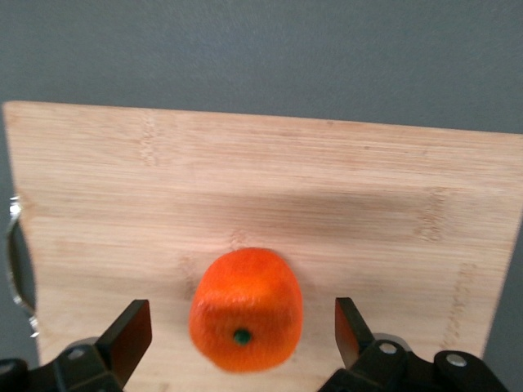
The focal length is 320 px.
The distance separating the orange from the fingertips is 0.4 cm.
